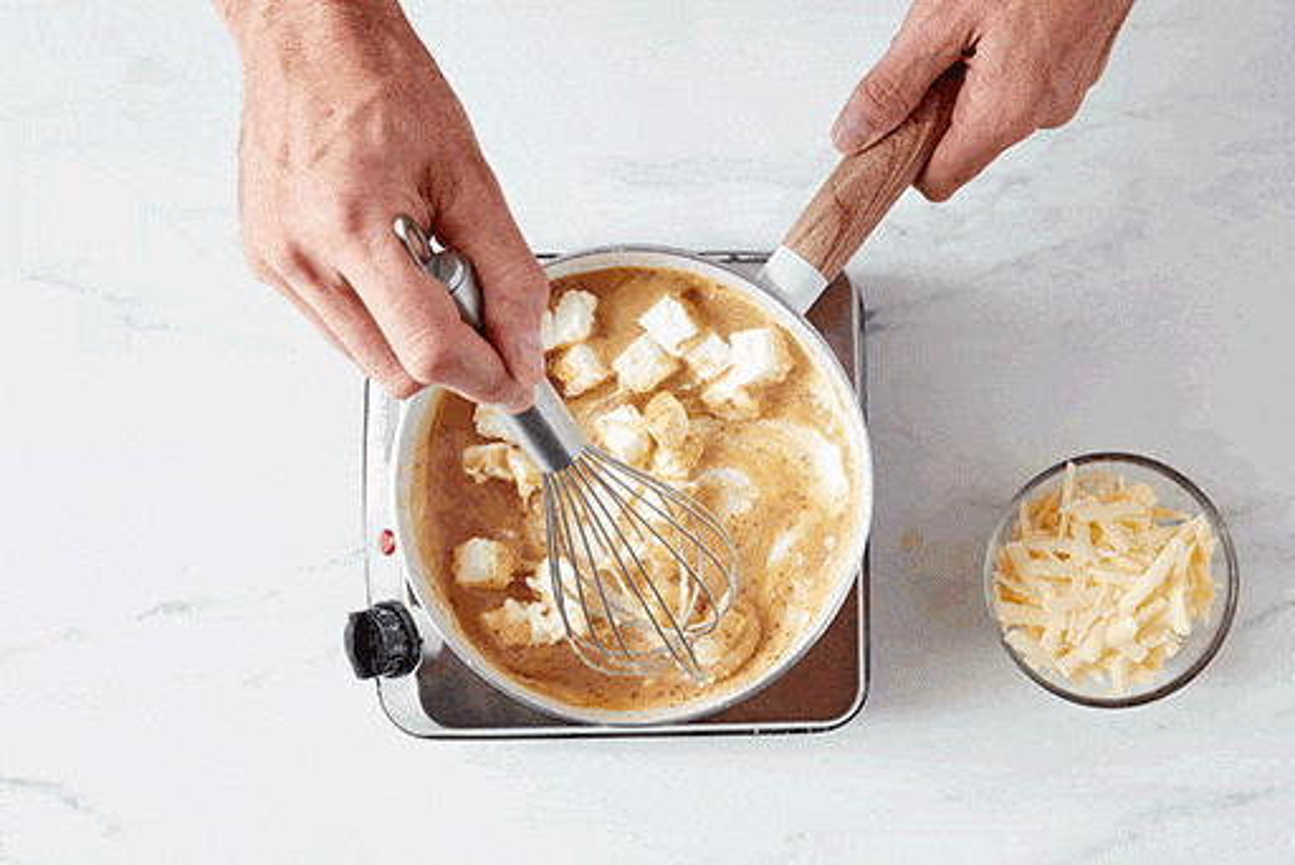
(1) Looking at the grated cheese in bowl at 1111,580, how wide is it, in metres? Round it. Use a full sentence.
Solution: In reality, the grated cheese in bowl at 1111,580 is 0.10 m wide.
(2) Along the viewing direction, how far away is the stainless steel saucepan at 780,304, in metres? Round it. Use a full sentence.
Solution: The distance between the lens and the stainless steel saucepan at 780,304 is 0.69 m.
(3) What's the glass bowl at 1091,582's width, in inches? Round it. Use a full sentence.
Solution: Width-wise, the glass bowl at 1091,582 comes in at 4 in.
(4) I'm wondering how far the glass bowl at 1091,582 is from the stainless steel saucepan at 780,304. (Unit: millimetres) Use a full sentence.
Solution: distance from the stainless steel saucepan at 780,304 to the glass bowl at 1091,582 is roughly 173 mm
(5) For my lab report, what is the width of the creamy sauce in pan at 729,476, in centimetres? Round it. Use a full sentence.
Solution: The physical width of the creamy sauce in pan at 729,476 comes out to 18 cm.
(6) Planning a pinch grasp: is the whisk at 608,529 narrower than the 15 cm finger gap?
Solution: yep
